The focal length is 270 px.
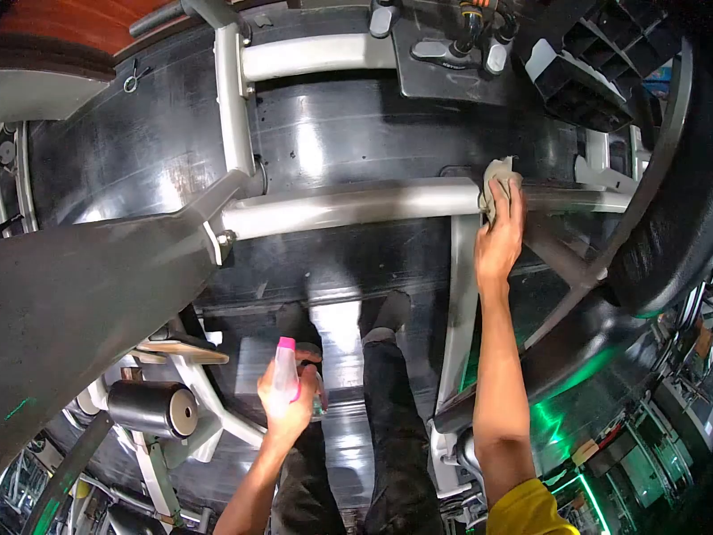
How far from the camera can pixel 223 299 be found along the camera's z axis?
0.806 meters

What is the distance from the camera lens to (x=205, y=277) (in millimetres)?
333

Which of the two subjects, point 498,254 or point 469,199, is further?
point 469,199

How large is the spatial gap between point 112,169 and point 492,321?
1.107 m

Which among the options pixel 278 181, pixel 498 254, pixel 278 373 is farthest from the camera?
pixel 278 181

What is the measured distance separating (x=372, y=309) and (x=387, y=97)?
0.638 meters

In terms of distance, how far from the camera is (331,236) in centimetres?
77.6

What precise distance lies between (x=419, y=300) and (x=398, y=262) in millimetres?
149

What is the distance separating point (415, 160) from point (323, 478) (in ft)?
2.770

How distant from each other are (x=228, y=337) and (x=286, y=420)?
27.36 inches

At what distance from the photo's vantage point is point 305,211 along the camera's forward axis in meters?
0.378

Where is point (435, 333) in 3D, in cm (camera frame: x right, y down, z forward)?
(27.9, 23.1, 92.0)

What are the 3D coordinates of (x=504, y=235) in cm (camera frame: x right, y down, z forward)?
(21.2, -4.6, 34.7)

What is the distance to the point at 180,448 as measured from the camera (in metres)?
0.598

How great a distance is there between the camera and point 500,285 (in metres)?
0.360

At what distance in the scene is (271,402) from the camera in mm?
261

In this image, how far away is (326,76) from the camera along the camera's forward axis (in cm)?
60.2

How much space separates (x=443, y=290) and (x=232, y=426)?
3.349 ft

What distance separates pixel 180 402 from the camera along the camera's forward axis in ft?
1.294

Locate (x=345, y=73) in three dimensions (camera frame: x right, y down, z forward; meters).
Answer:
(-0.019, -0.520, 0.600)

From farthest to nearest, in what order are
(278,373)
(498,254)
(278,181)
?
(278,181) → (498,254) → (278,373)

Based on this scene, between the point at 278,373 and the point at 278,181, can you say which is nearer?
the point at 278,373

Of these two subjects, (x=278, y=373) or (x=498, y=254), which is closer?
(x=278, y=373)
